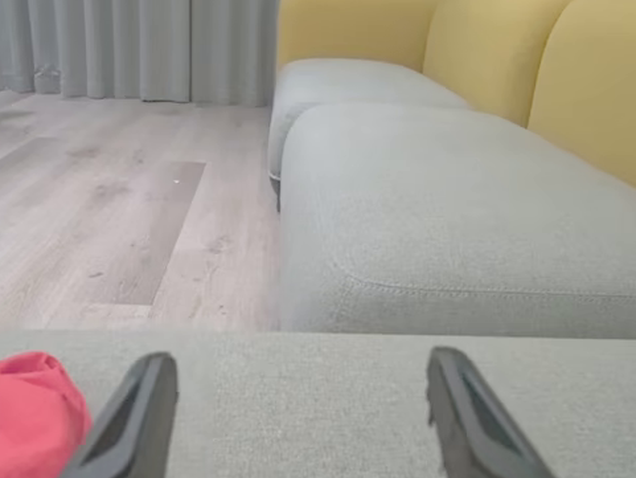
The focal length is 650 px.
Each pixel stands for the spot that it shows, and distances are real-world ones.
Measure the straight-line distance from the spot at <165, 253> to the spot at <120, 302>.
1.0ft
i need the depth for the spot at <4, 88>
12.1ft
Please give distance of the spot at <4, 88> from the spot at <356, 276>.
11.8ft
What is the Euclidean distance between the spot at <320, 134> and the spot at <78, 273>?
2.1ft
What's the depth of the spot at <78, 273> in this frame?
4.7ft
